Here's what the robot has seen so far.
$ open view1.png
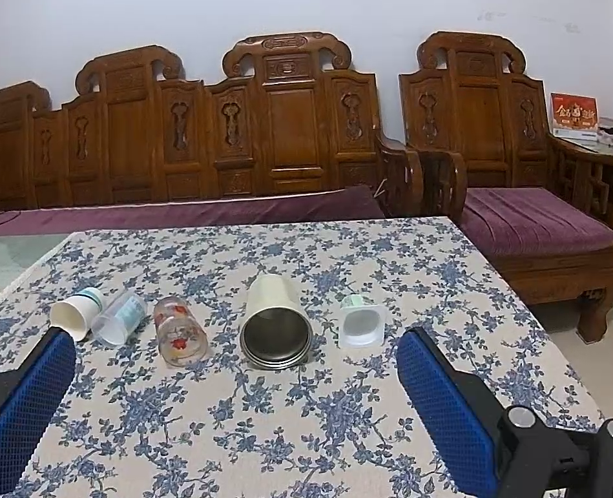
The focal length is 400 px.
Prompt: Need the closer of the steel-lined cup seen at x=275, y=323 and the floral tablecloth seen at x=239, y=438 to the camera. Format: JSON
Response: {"value": "floral tablecloth"}

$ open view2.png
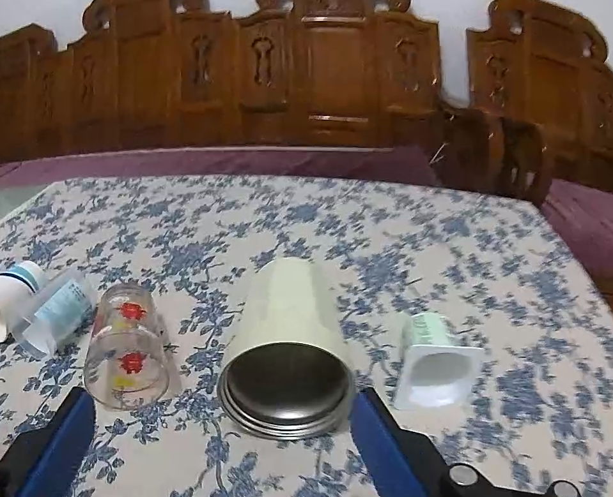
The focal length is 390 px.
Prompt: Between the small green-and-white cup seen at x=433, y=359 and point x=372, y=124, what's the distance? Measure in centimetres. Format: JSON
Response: {"value_cm": 111.0}

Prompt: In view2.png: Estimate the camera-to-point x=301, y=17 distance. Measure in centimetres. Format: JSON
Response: {"value_cm": 118.6}

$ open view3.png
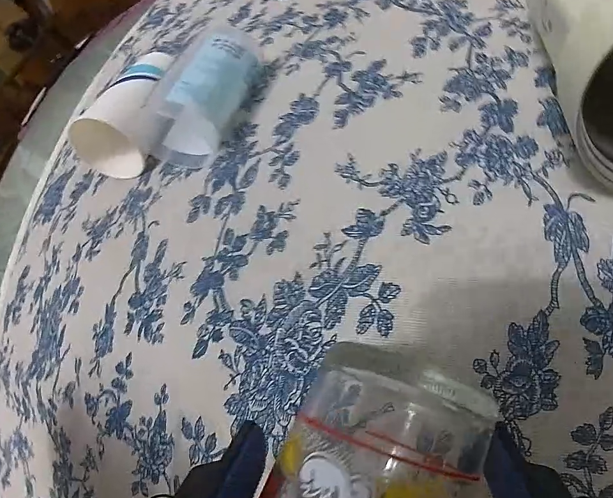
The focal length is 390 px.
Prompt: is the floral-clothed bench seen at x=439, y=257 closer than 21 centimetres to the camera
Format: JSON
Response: {"value": true}

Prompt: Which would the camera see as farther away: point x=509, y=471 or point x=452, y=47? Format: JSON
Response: {"value": "point x=452, y=47"}

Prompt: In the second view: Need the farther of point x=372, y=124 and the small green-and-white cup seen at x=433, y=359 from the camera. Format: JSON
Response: {"value": "point x=372, y=124"}

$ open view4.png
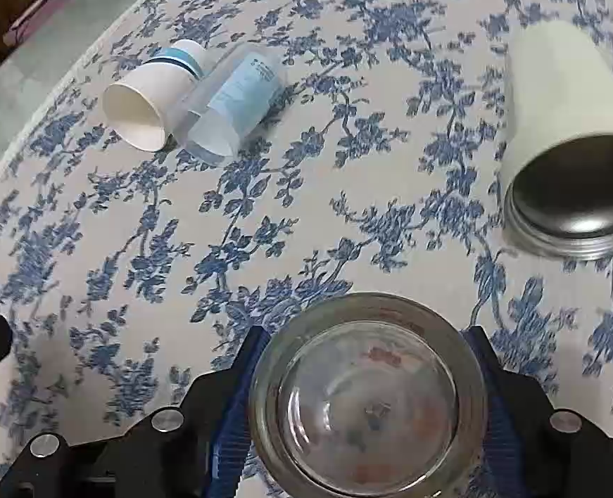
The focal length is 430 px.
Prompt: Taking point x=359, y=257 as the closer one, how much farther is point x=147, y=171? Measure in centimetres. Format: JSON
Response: {"value_cm": 9.1}

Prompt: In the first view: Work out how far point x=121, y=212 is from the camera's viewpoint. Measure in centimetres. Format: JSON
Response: {"value_cm": 145.6}

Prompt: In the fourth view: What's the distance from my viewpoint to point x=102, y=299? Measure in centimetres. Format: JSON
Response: {"value_cm": 27.8}

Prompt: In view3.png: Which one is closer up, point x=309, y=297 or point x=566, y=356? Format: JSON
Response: {"value": "point x=566, y=356"}

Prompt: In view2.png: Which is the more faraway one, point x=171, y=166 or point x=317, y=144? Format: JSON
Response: {"value": "point x=317, y=144"}

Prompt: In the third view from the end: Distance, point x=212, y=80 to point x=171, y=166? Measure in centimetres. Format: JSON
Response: {"value_cm": 38.8}

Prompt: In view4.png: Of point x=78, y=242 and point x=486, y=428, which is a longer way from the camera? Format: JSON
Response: {"value": "point x=78, y=242"}

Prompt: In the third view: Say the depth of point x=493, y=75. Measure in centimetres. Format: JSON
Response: {"value_cm": 17.4}

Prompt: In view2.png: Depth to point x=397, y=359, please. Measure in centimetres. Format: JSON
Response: {"value_cm": 33.4}

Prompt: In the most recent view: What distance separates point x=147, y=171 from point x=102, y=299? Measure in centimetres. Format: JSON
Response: {"value_cm": 11.3}

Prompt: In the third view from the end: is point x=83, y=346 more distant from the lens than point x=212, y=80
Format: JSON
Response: {"value": false}

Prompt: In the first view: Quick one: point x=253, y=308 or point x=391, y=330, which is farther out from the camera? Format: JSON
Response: {"value": "point x=391, y=330"}

